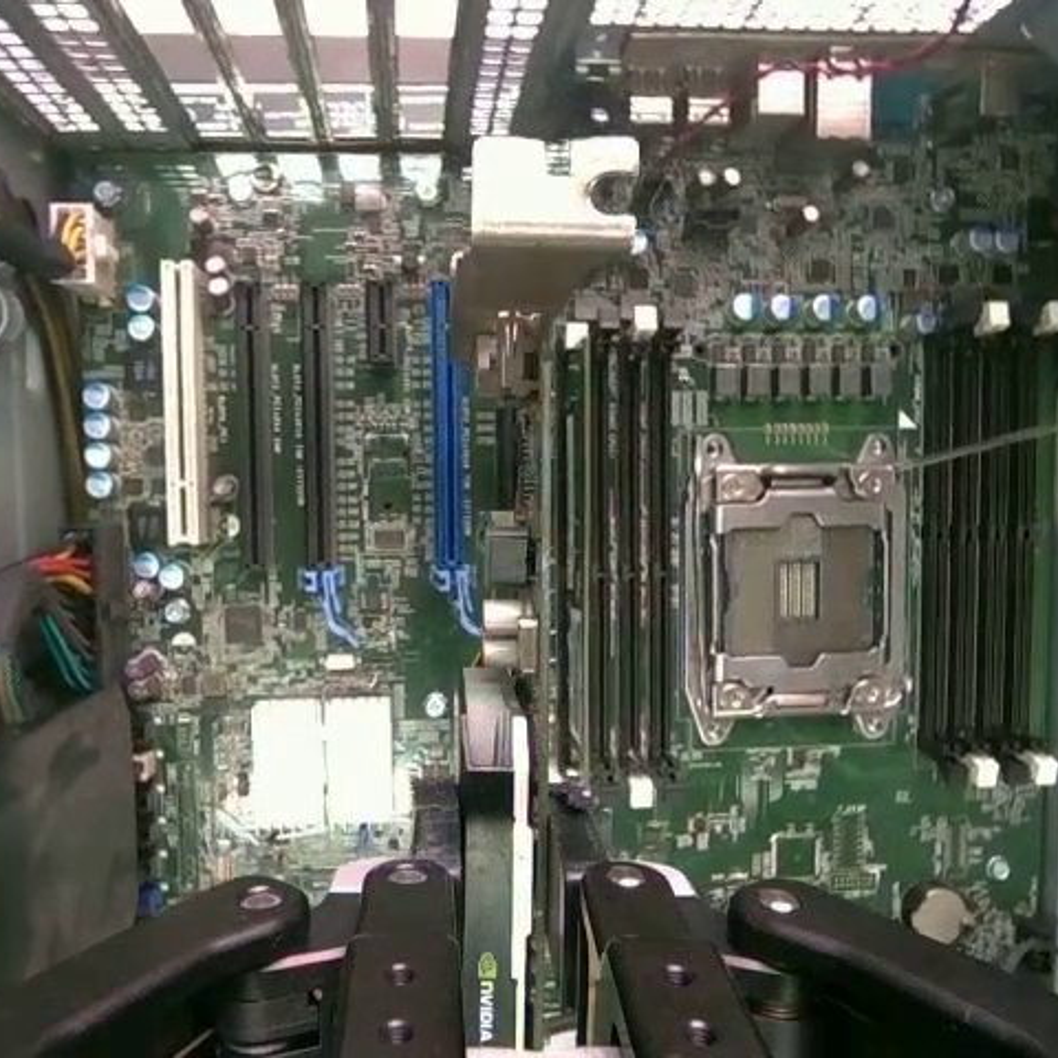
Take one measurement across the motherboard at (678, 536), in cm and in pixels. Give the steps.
True span ≈ 30.6 cm
Endpoints: (126, 536), (1045, 536)
Span in pixels = 1045 - 126 = 919 px
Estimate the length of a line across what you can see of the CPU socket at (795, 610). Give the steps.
True span ≈ 8.4 cm
Endpoints: (795, 466), (795, 717)
Span in pixels = 717 - 466 = 251 px
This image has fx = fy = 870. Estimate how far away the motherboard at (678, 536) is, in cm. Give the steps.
Distance = focal length * true span / span in pixels = 870 * 30.6 / 919 = 29.0 cm
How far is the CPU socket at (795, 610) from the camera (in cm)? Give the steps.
Distance = focal length * true span / span in pixels = 870 * 8.4 / 251 = 29.1 cm
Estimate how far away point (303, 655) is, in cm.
28.2
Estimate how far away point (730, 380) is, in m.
0.280
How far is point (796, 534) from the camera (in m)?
0.287
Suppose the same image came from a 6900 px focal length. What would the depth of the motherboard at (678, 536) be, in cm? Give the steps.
Distance = focal length * true span / span in pixels = 6900 * 30.6 / 919 = 229.7 cm
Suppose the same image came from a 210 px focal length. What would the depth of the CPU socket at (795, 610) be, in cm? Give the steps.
Distance = focal length * true span / span in pixels = 210 * 8.4 / 251 = 7.0 cm
